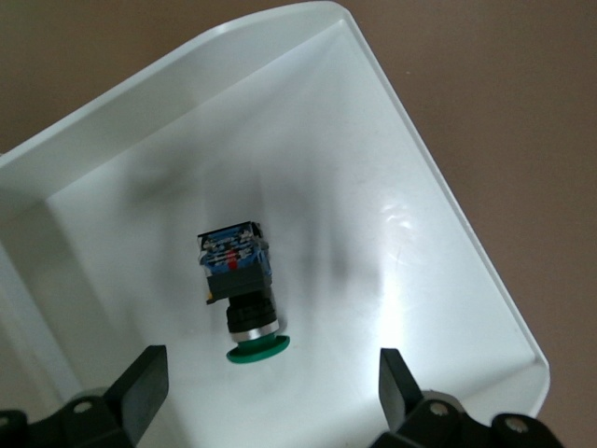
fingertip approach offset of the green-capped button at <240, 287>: 4.4 cm
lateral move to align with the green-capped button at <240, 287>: Left: 2.3 cm
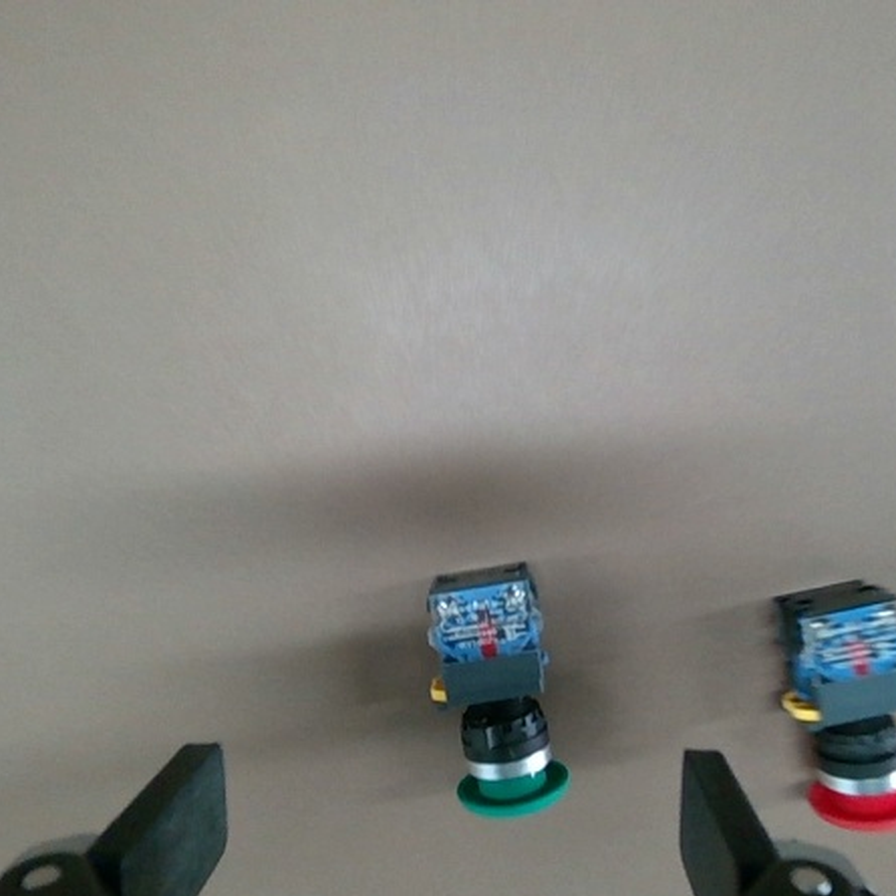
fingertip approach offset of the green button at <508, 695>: 9.0 cm
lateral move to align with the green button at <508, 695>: Right: 1.0 cm
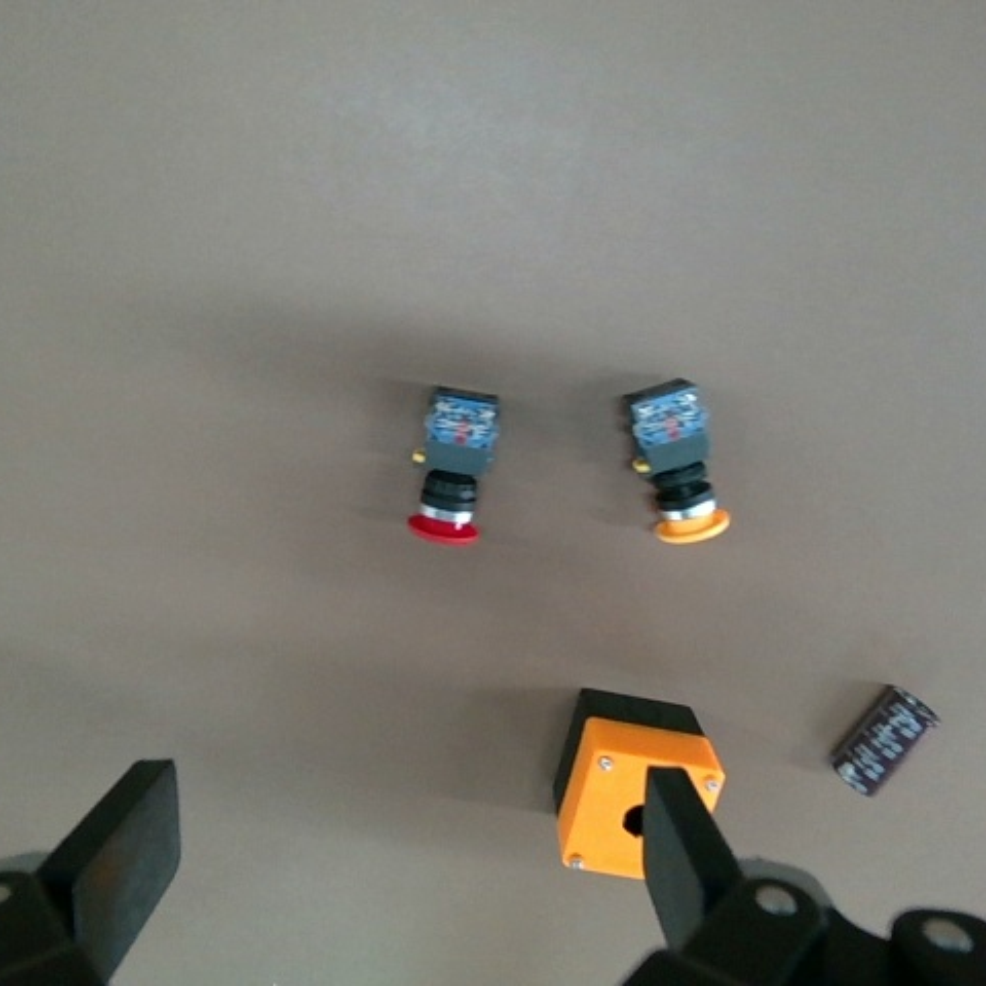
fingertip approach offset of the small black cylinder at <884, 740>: 28.2 cm
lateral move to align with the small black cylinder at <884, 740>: Right: 25.4 cm
